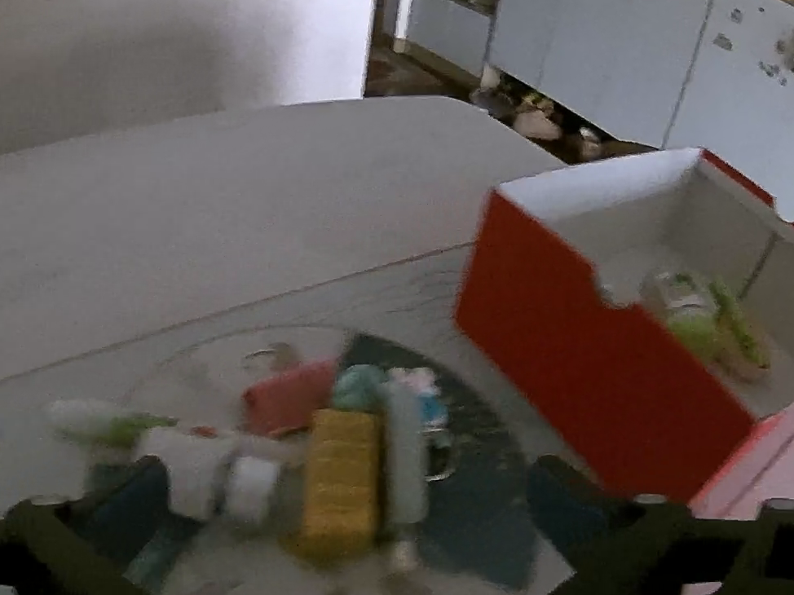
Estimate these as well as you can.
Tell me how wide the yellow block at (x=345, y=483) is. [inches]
It's about 1.4in across.
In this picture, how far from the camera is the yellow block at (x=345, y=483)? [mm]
About 264mm.
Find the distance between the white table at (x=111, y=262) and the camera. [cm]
Around 40.0cm.
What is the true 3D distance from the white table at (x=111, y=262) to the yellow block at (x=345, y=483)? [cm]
That's roughly 24.0cm.
